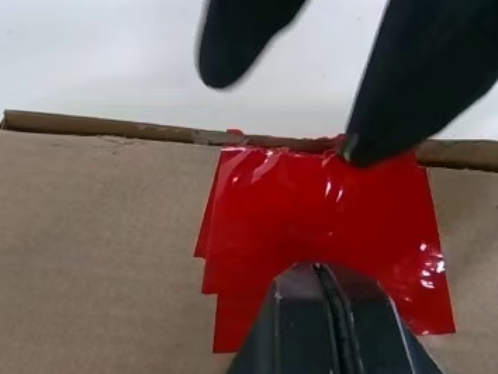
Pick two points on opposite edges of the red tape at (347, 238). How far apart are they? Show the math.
Physical span ≈ 4.8 cm
Opposite edges: (194, 252), (438, 231)
Span in pixels = √((438 − 194)² + (252 − 231)²) = 245 px
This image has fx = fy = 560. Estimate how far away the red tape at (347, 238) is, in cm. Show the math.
Distance = focal length × physical span / span in pixels = 560 × 4.8 / 245 = 11.0 cm
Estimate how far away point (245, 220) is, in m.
0.11
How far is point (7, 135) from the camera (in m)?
0.12
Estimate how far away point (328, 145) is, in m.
0.12
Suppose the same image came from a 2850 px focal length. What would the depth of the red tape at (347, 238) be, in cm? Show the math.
Distance = focal length × physical span / span in pixels = 2850 × 4.8 / 245 = 55.8 cm
